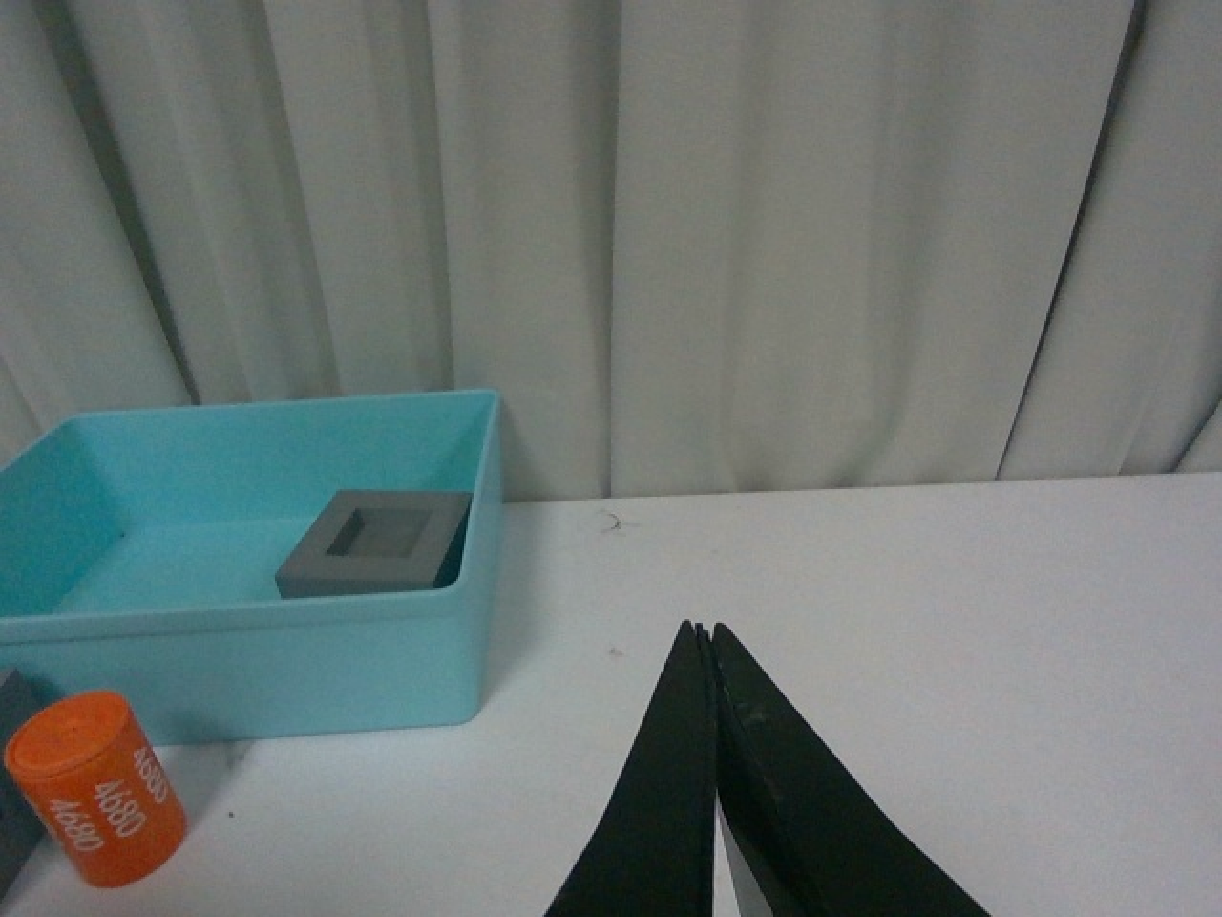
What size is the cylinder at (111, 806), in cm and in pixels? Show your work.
Real size ~ 8.9 cm
Edges: (50, 707), (151, 869)
Size in pixels = sqrt((151 - 50)**2 + (869 - 707)**2) = 191 px
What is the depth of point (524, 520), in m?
0.593
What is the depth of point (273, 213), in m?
0.496
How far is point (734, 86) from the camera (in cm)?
44.2
